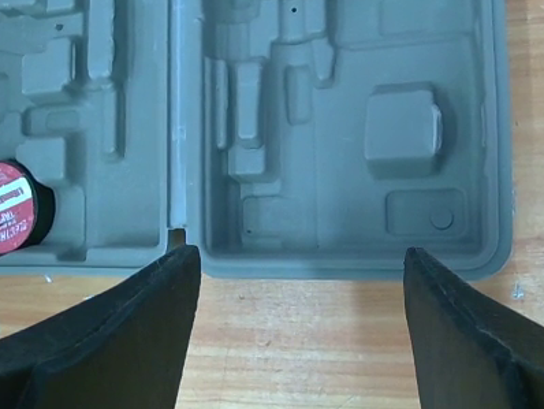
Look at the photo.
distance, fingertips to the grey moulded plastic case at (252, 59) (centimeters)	10.0
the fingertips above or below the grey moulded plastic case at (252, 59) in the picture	below
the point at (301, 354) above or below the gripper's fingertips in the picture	below
